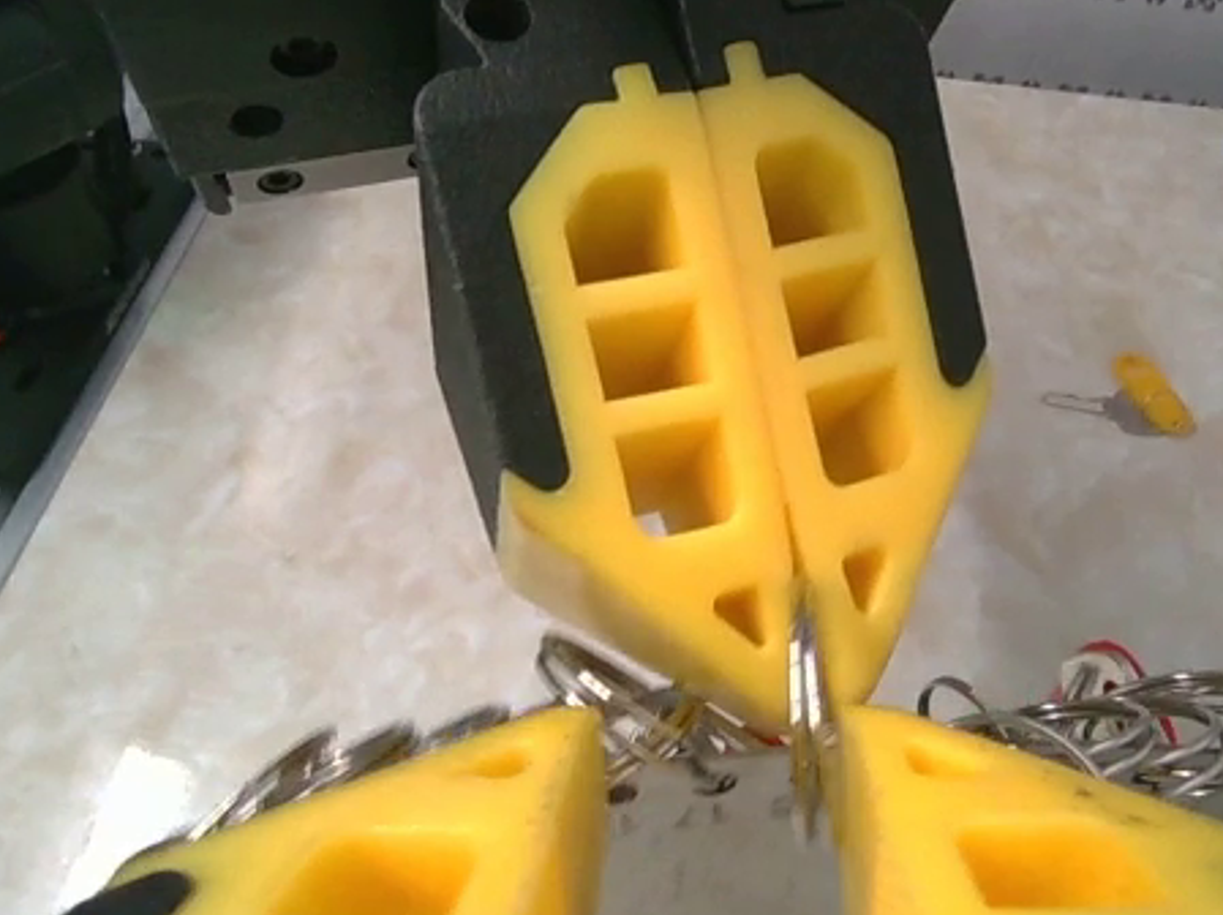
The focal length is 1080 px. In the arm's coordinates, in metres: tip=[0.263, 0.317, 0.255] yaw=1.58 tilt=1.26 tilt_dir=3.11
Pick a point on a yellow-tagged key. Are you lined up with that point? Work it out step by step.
Yellow-tagged key: pixel (1153, 398)
Spot straight below the gripper: below the picture
Gap right in the picture ≈ 0.228 m
Gap up in the picture ≈ 0.286 m
Picture right, in the arm's axes = (cos(yaw), sin(yaw)) = (cos(1.58), sin(1.58)) = (-0.009, 1.000)
Picture up, in the arm's axes = (-sin(yaw), cos(yaw)) = (-1.000, -0.009)
Move = gap right * picture right + gap up * picture up = 0.228 * (-0.009, 1.000) + 0.286 * (-1.000, -0.009) = (-0.288, 0.225) m
Goal = tip + move = (0.263, 0.317) + (-0.288, 0.225) = (-0.025, 0.542) m
Length of the move = sqrt((-0.288)^2 + 0.225^2) = 0.365 m
Lined up (within 0.02 m)? 0.365 >= 0.02, so no
